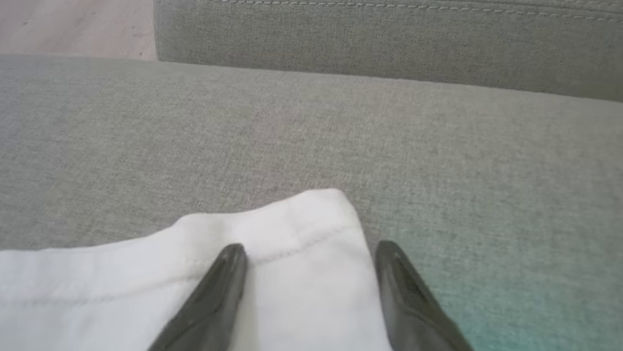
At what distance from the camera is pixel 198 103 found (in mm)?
155

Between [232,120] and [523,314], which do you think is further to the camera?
[232,120]

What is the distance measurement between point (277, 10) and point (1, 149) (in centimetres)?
19.4

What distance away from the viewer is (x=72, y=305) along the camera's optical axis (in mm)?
96

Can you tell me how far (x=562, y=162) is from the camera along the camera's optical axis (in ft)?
0.386

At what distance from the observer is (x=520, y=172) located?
4.54 inches

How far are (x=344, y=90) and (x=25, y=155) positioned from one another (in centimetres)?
13.2

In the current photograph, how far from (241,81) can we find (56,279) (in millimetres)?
105

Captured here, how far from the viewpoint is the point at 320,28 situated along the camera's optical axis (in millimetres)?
269

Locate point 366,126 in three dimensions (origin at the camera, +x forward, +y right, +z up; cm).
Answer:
(13.7, 2.0, 1.8)

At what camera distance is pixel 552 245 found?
0.097m

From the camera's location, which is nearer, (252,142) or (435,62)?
(252,142)

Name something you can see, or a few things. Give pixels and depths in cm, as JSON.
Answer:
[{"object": "white sleeve", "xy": [58, 312], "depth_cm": 9.5}]

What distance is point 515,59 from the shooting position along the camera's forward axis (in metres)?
0.247

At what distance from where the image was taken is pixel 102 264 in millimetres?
103

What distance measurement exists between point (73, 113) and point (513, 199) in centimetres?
17.5

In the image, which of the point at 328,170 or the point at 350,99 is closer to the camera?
the point at 328,170

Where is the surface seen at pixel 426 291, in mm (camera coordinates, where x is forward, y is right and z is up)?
(81, 27, -27)
